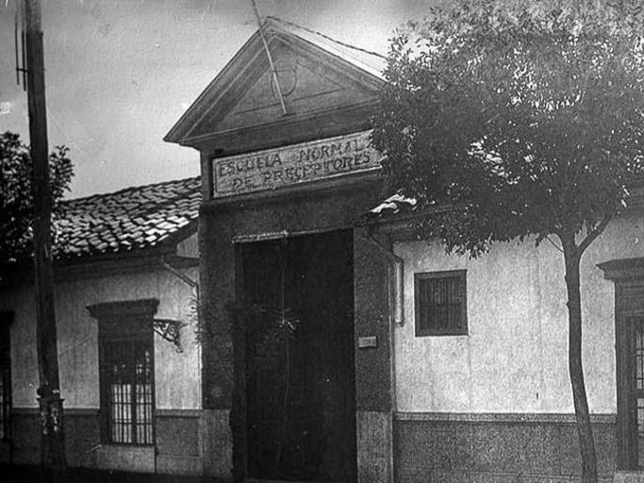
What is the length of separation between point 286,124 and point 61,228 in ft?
12.7

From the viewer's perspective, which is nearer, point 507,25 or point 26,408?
point 507,25

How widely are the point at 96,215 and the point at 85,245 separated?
446 mm

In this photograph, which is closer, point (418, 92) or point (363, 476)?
point (418, 92)

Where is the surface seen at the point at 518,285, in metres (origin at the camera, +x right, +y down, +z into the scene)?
(1.91, 0.43, 9.36)

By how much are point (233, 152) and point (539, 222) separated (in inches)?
208

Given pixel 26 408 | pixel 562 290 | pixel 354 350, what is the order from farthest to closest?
pixel 26 408 > pixel 354 350 > pixel 562 290

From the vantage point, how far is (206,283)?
12.1 meters

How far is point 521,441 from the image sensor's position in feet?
30.1

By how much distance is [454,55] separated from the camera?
24.0 ft

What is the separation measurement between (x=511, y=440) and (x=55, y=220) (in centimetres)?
634

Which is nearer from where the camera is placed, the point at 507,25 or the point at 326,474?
the point at 507,25

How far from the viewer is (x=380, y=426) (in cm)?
1040

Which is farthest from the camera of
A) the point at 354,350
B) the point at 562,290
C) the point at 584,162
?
the point at 354,350

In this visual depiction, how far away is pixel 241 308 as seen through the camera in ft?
38.4

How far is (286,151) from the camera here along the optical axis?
11.3 meters

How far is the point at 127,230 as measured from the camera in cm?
1316

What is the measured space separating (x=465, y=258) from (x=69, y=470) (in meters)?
6.24

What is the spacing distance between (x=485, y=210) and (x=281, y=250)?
4.30m

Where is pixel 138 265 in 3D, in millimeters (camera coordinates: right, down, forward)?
(-2396, 314, 12756)

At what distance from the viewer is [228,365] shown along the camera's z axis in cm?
1173

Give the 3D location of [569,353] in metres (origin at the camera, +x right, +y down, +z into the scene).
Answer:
(2.10, 0.95, 8.15)

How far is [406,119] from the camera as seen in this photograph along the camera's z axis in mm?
7613
